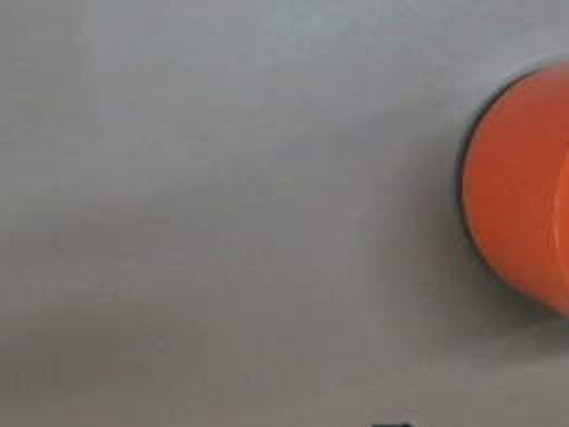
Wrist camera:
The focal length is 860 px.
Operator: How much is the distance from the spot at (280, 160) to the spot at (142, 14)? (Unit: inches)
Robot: approx. 5.8 in
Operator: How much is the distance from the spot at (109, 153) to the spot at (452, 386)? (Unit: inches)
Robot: approx. 12.4 in
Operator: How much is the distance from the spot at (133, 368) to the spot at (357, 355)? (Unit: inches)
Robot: approx. 6.7 in
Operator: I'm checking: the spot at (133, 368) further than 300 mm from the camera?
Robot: yes
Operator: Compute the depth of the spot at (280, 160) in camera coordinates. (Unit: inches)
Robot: approx. 25.3 in
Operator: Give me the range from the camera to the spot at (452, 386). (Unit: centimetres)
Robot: approx. 68.6 cm
